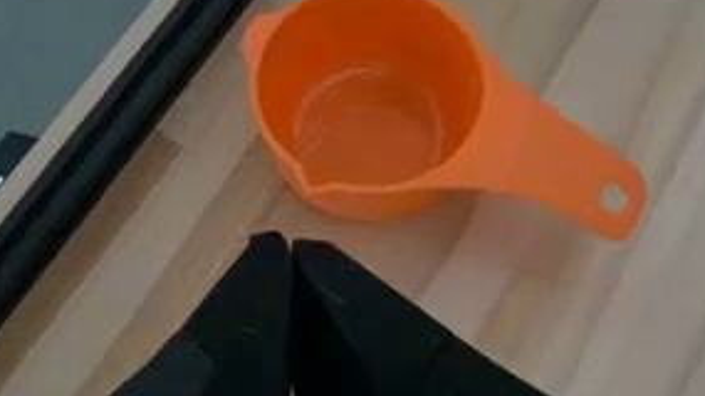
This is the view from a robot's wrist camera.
The range from the camera to the orange cup at column 372, row 132 is 33.9 centimetres.
The 3D distance between the spot at pixel column 16, row 16 and the orange cup at column 372, row 132 comes to 122.6 centimetres.
The distance from the camera to the spot at pixel column 523, row 35 is 35.5 centimetres.
The Euclidean distance from the spot at pixel column 270, row 223 to the spot at pixel column 11, row 73 measures 116.2 centimetres.
Of the spot at pixel column 11, row 73 and the spot at pixel column 461, row 330, nearest the camera position is the spot at pixel column 461, row 330.
The camera's distance to the spot at pixel column 16, row 16 comes out to 135.8 centimetres.
